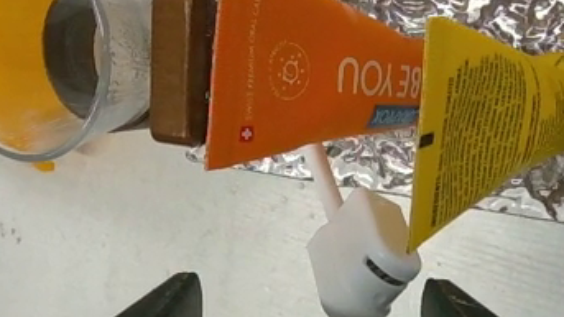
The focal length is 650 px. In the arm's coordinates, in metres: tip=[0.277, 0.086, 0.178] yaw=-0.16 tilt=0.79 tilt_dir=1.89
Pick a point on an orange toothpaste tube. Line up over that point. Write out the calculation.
Orange toothpaste tube: at (308, 69)
Spot straight below the gripper: (471, 187)
Gap right in the image ≈ -0.007 m
Gap up in the image ≈ 0.051 m
Image right, in the arm's axes = (cos(yaw), sin(yaw)) = (cos(-0.16), sin(-0.16)) = (0.987, -0.159)
Image up, in the arm's axes = (-sin(yaw), cos(yaw)) = (0.159, 0.987)
Move = gap right × image right + gap up × image up = -0.007 × (0.987, -0.159) + 0.051 × (0.159, 0.987) = (0.001, 0.051) m
New position = tip + move = (0.277, 0.086) + (0.001, 0.051) = (0.278, 0.137) m
Distance to move = √(0.001² + 0.051²) = 0.051 m
Already lined up (within 0.02 m)? 0.051 ≥ 0.02, so no
